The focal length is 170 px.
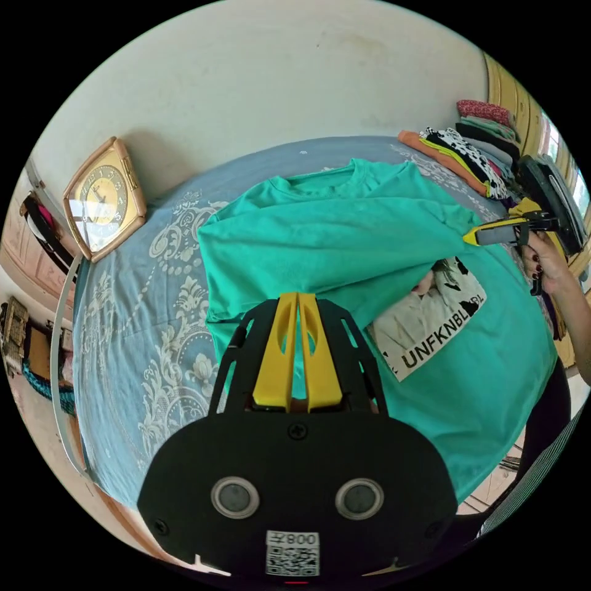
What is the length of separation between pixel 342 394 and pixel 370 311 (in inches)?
6.78

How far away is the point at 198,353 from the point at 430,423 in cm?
34.2

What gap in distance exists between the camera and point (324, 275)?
234 millimetres

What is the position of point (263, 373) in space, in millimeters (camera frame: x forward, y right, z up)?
(70, -15, -32)

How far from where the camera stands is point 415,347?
0.197 meters

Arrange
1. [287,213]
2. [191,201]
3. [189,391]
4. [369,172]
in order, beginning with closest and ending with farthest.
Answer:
[189,391] < [287,213] < [369,172] < [191,201]

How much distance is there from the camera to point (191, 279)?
0.294 m

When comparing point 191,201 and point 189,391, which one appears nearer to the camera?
point 189,391

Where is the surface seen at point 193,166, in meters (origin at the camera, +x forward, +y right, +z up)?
(0.477, -0.408, 0.519)

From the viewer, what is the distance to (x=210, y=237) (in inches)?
12.14

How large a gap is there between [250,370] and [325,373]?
0.033 m

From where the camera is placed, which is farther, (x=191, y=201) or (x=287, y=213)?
(x=191, y=201)

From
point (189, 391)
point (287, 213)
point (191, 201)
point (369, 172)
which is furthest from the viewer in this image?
point (191, 201)

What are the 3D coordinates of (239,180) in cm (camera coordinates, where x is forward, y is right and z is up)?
(42.1, -17.4, 35.0)

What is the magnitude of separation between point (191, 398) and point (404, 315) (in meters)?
0.336

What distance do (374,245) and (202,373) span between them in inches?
13.16

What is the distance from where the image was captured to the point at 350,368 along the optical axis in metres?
0.072

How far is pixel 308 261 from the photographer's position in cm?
24.3

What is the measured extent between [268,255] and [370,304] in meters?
0.170

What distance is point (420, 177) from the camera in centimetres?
33.7

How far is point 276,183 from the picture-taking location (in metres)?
0.362

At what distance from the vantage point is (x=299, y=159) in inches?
17.19

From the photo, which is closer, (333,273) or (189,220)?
(333,273)
